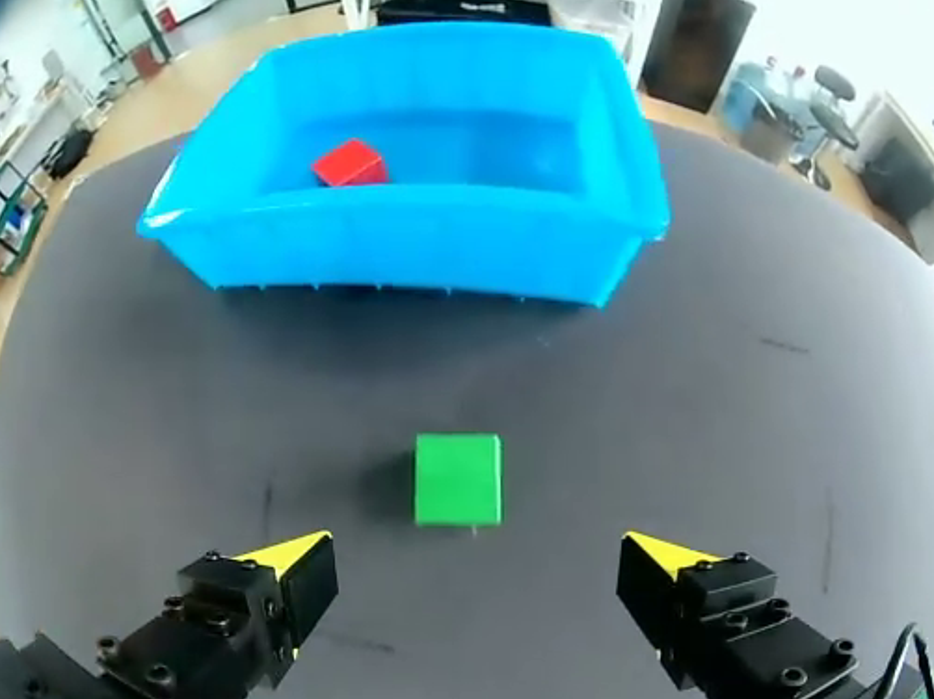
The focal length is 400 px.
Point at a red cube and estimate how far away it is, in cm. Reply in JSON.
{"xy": [352, 164], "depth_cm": 16.5}
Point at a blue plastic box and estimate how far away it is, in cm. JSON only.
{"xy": [508, 132], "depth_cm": 21.1}
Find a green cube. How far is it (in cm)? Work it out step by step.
Position in the image: (460, 467)
Opposite edges: (458, 434), (458, 525)
Apparent size = 525 − 434 = 91 px
Physical size ≈ 3.2 cm
Depth = focal length × physical size / apparent size = 400 × 3.2 / 91 = 14.1 cm
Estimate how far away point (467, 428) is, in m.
0.17
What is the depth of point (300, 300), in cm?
18.2
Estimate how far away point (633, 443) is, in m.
0.17
